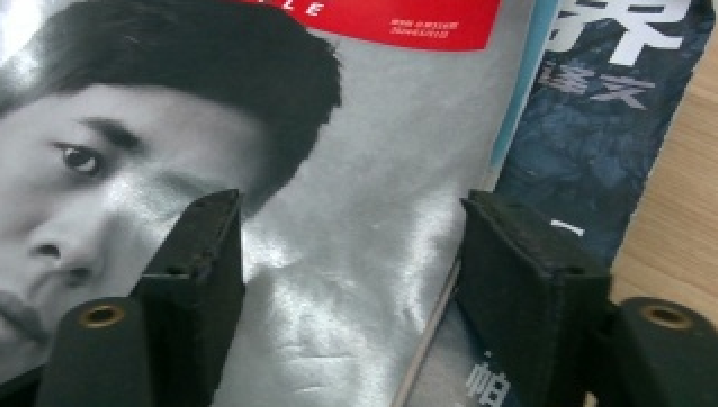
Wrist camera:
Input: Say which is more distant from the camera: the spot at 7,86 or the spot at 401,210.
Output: The spot at 7,86, I'd say.
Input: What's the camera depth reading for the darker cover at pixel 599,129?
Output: It's about 5.2 inches away.
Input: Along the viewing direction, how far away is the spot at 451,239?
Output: Approximately 4.0 inches.
